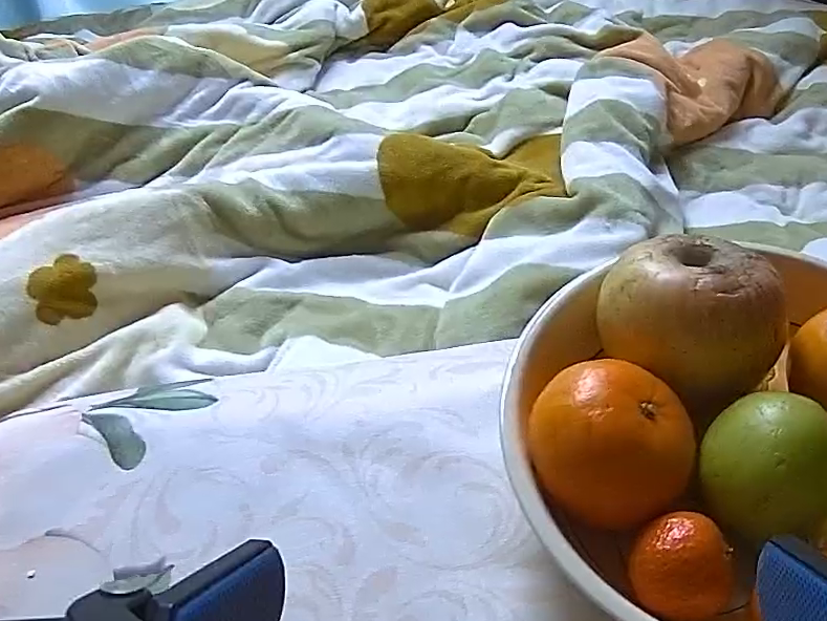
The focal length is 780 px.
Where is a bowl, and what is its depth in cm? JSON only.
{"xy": [557, 320], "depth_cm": 29.4}
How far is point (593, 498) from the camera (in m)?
0.239
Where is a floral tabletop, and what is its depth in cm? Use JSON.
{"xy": [364, 476], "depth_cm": 28.5}
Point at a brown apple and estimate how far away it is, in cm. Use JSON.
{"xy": [690, 308], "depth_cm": 26.0}
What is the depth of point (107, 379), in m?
0.549
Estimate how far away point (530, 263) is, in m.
0.544
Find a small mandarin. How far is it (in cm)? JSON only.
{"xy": [678, 564], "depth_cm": 22.3}
